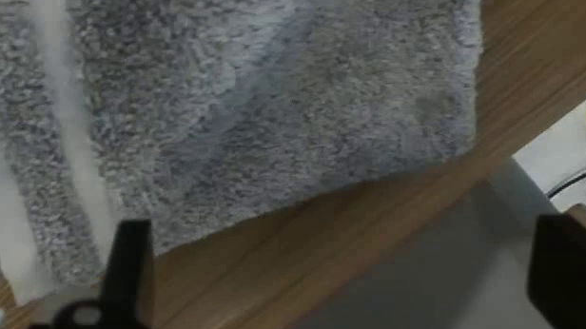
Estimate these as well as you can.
How far is pixel (345, 251) from me, looking through this camera? Roughly is fine. Reply in plain English.
Answer: The distance from the camera to pixel (345, 251) comes out to 302 millimetres.
How far is pixel (110, 154) from me, looking through this camera? Roughly is fine. Reply in plain English.
Answer: The distance from the camera to pixel (110, 154) comes out to 231 millimetres.
How far is the gray cloth at (237, 12) from me, looking through this camera? Roughly is fine. Reply in plain English.
Answer: The distance from the camera to the gray cloth at (237, 12) comes out to 217 millimetres.
How far is pixel (318, 301) from me, looking through this camera? Roughly is fine. Reply in plain English.
Answer: The distance from the camera to pixel (318, 301) comes out to 318 millimetres.
How far is pixel (541, 251) from me, looking through this camera? Roughly is fine. Reply in plain English.
Answer: The distance from the camera to pixel (541, 251) comes out to 164 millimetres.
